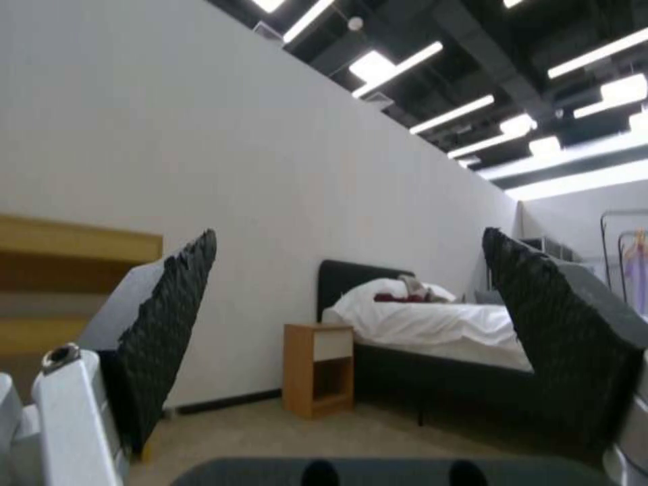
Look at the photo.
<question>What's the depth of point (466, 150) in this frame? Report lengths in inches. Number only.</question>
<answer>298.2</answer>
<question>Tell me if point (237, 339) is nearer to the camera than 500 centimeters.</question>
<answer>yes</answer>
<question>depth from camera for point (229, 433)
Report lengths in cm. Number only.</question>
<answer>183.6</answer>
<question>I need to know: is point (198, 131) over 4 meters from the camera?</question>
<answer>no</answer>
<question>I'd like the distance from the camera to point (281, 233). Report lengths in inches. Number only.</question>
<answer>102.7</answer>
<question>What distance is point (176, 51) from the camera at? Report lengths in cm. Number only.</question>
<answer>212.4</answer>
